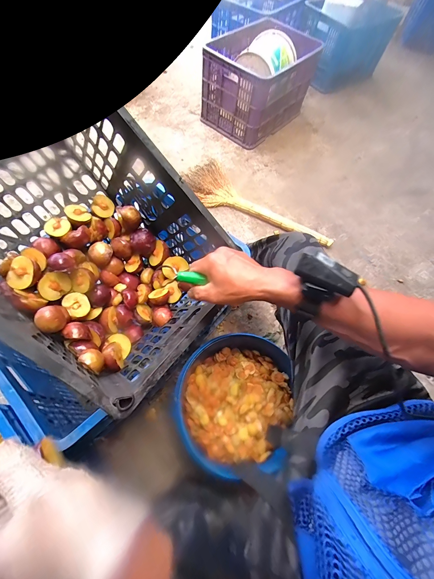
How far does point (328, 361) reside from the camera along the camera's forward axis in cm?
41.0

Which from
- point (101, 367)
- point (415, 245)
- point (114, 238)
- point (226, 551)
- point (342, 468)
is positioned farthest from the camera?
point (415, 245)

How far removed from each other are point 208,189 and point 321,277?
0.88 m

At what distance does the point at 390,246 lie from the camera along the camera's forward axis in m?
1.04

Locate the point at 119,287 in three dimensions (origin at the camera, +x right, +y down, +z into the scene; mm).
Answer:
(-225, -5, 580)

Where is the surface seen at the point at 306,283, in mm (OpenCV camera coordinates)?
(106, -7, 297)

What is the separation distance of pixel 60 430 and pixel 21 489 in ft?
1.05

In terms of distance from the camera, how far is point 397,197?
1.23 m

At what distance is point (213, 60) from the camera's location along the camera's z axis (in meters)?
1.06

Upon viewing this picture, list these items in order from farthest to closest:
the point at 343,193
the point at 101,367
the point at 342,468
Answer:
1. the point at 343,193
2. the point at 101,367
3. the point at 342,468

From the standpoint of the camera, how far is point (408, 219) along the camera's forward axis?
120.1 cm

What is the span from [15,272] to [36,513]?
0.42m

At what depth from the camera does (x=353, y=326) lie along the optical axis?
1.032 ft

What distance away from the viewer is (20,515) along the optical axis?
0.584 ft

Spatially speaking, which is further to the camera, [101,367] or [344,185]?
[344,185]

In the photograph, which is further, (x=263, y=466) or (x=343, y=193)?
(x=343, y=193)

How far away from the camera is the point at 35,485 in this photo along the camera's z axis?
18.9cm

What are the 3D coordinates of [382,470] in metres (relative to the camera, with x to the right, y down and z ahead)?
(0.194, 0.212, 0.295)

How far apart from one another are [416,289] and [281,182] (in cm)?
73.9

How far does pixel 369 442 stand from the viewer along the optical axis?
1.070ft

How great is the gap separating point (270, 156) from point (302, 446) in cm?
128.8

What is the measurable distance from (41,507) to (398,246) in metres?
1.30

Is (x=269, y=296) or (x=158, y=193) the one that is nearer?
(x=269, y=296)
